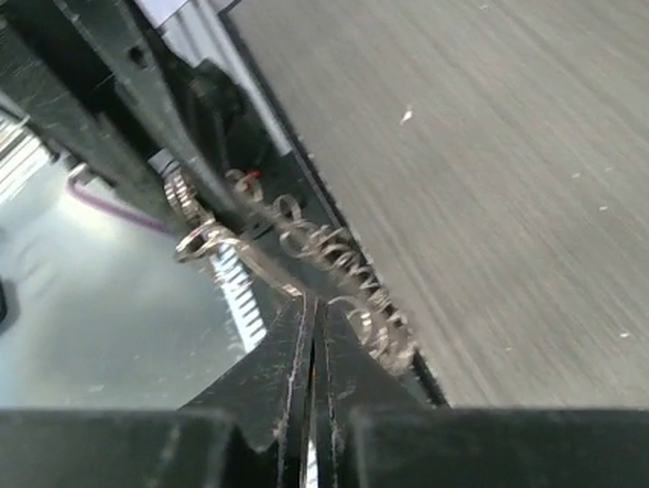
(1) is the spot at (31, 221) further away than 2 m from cam
A) Yes
B) No
Solution: B
(2) From this vantage point, how far off is the spot at (301, 365)?
A) 0.099 m
B) 0.055 m
Solution: A
(3) Given the spot at (245, 11) and the spot at (484, 309), return the one closer to the camera.
A) the spot at (245, 11)
B) the spot at (484, 309)
Solution: B
(4) I want to know how far the spot at (157, 364) is from the camera.
A) 0.336 m
B) 0.593 m
Solution: B
(5) What depth would a depth sensor at the camera report for the spot at (543, 209)?
A) 0.846 m
B) 1.570 m
C) 0.455 m
Solution: C
(6) Estimate the camera's range to the spot at (512, 85).
A) 0.740 m
B) 0.348 m
C) 0.507 m
D) 1.079 m
Solution: C
(7) Estimate the real-world distance between the spot at (484, 309) and the spot at (301, 365).
A) 0.080 m
B) 0.810 m
C) 0.173 m
D) 0.374 m
Solution: D
